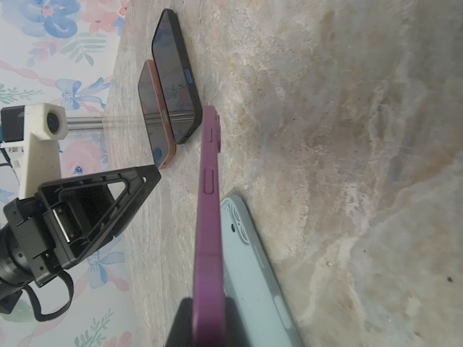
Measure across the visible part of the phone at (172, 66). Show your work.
True span: about 15.8 cm
Endpoints: (160, 16), (190, 134)
Span in pixels = sqrt((190 - 160)^2 + (134 - 16)^2) = 122 px
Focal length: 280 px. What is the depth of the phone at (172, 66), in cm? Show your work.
Distance = focal length * true span / span in pixels = 280 * 15.8 / 122 = 36.3 cm
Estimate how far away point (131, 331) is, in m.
0.74
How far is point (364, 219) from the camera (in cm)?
15.6
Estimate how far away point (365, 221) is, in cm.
15.6
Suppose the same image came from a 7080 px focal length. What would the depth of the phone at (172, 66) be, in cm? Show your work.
Distance = focal length * true span / span in pixels = 7080 * 15.8 / 122 = 916.9 cm
